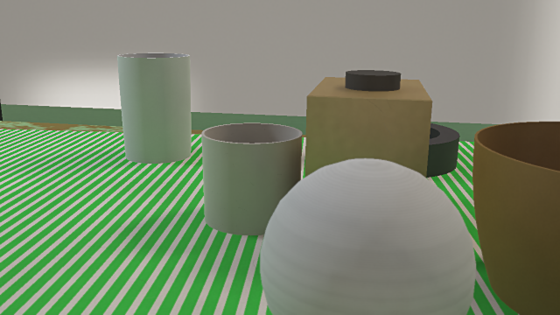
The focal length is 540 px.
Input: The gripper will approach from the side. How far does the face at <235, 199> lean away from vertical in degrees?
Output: 1 degree
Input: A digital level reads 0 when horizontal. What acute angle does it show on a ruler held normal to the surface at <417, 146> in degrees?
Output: 0 degrees
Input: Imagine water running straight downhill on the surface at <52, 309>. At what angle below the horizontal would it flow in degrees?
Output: 0 degrees
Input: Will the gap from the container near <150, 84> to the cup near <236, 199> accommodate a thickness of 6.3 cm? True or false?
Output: true
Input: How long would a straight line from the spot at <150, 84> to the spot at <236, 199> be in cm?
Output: 16.0 cm
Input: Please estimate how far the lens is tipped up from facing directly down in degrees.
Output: 75 degrees
